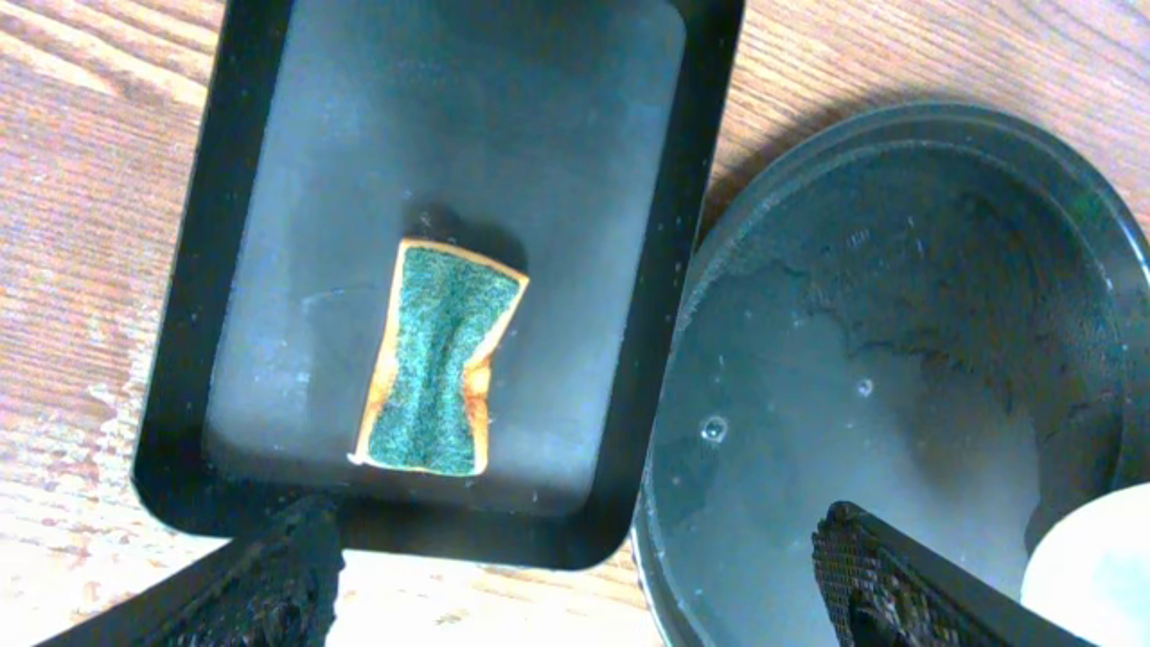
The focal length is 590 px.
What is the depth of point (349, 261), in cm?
25.0
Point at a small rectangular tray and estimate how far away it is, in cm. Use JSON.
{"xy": [469, 124], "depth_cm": 25.8}
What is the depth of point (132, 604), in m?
0.060
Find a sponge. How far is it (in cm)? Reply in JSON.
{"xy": [437, 360], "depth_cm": 23.5}
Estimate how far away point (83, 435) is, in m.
0.230
